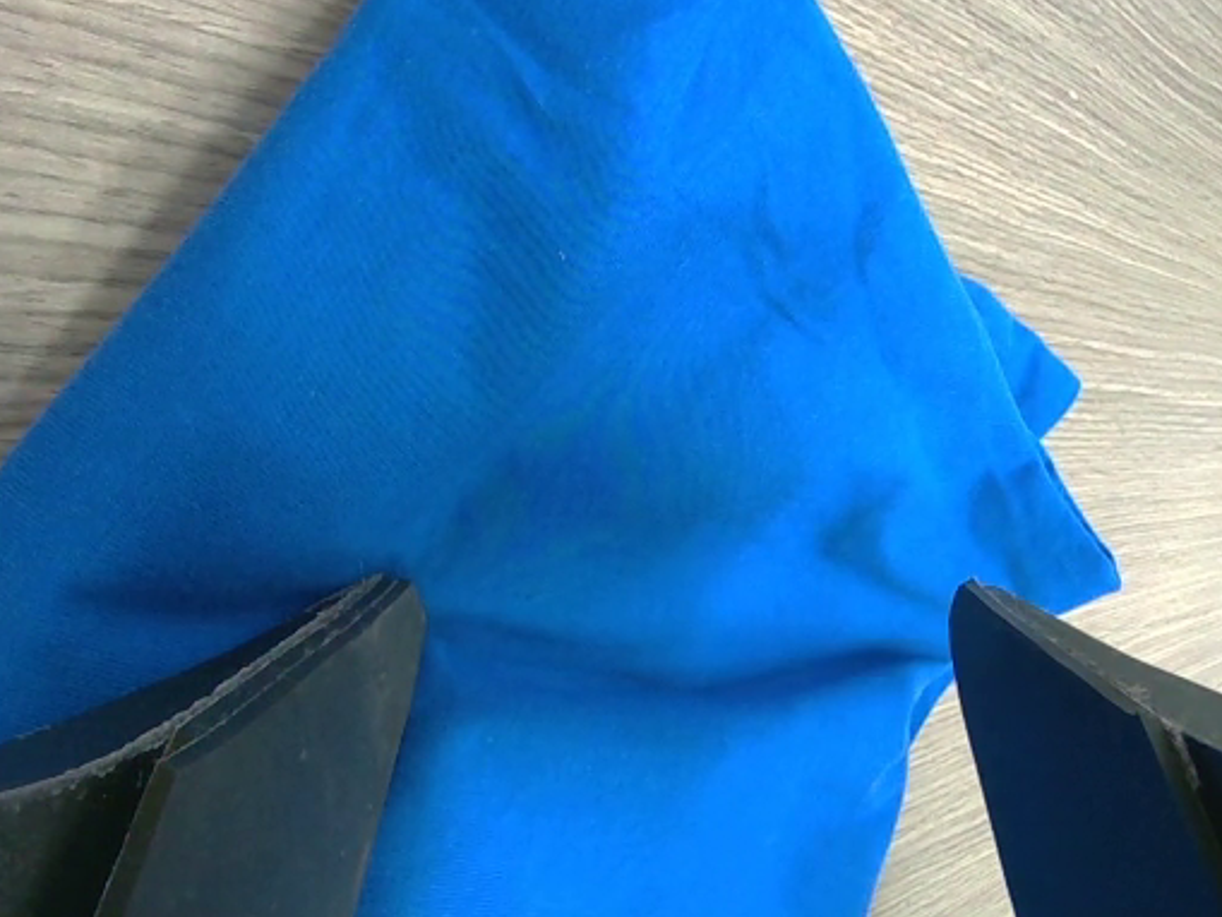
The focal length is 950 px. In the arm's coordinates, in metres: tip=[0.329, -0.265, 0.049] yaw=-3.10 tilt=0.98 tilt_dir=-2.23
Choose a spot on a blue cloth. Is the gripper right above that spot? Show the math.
Blue cloth: at (572, 322)
Where the gripper would land: (582, 573)
Error right in the picture ≈ -0.003 m
Error up in the picture ≈ 0.043 m
Picture right, in the arm's axes = (cos(yaw), sin(yaw)) = (cos(-3.10), sin(-3.10)) = (-0.999, -0.042)
Picture up, in the arm's axes = (-sin(yaw), cos(yaw)) = (0.042, -0.999)
Move = error right × picture right + error up × picture up = -0.003 × (-0.999, -0.042) + 0.043 × (0.042, -0.999) = (0.005, -0.043) m
Goal = tip + move = (0.329, -0.265) + (0.005, -0.043) = (0.334, -0.308) m
Distance to move = √(0.005² + (-0.043)²) = 0.043 m
Lined up (within 0.02 m)? 0.043 ≥ 0.02, so no
